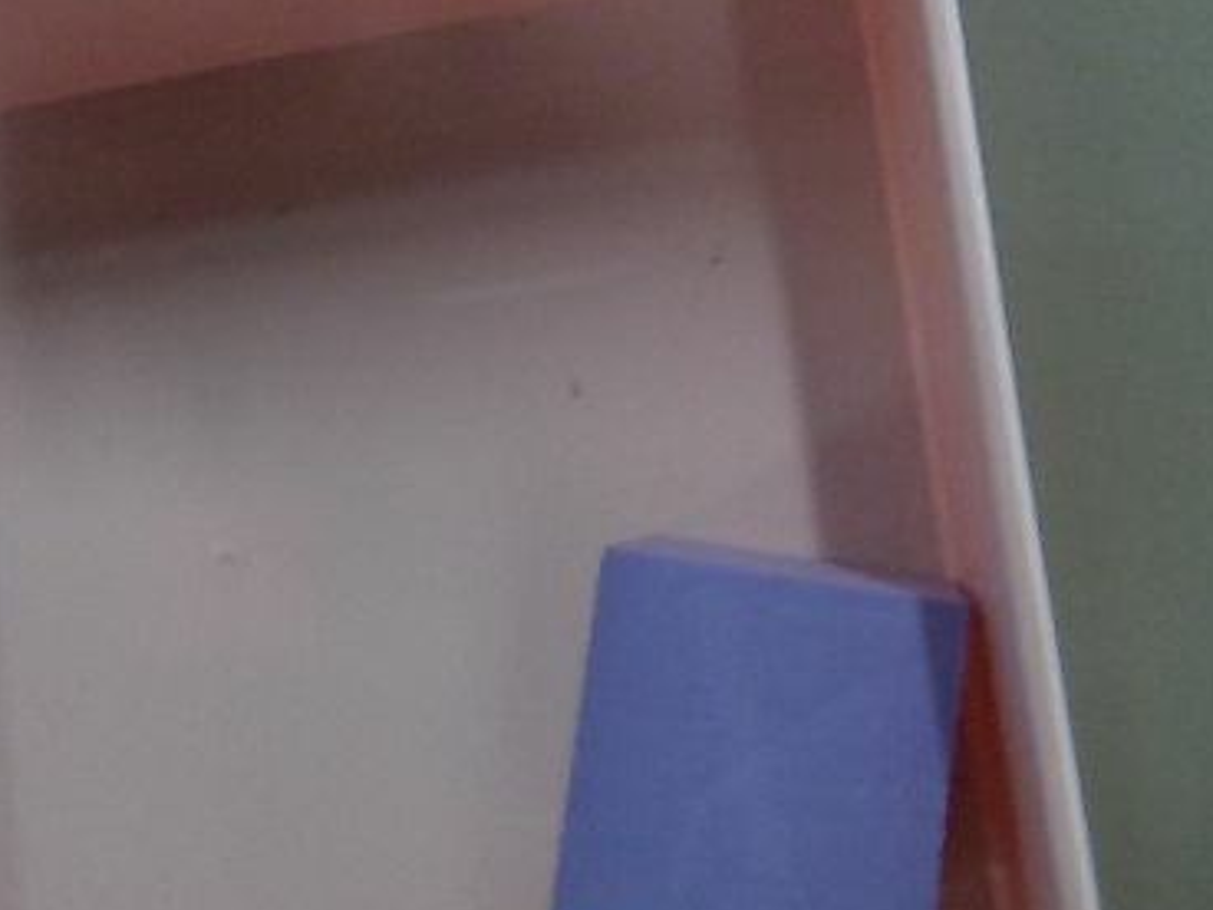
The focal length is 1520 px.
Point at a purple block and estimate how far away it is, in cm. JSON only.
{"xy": [756, 819], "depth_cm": 24.4}
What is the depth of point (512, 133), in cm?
33.2
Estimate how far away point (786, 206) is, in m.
0.32
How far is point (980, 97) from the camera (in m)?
0.31
